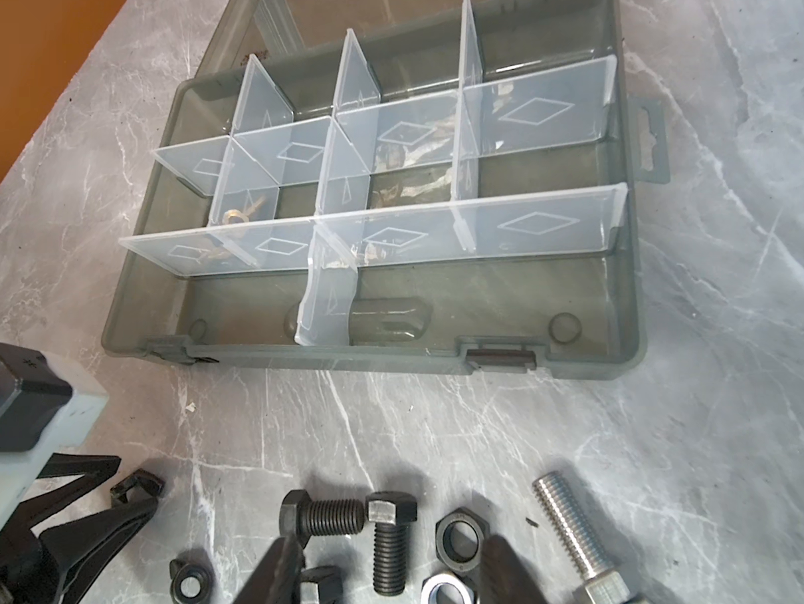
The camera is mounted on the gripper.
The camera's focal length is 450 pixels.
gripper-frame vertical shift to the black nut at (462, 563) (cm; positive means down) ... +9.8
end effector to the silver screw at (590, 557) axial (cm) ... 5.5
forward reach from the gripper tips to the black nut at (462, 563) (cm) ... 6.7
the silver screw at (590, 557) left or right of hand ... right
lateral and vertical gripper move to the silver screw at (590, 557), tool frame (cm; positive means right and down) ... +8.3, +7.9
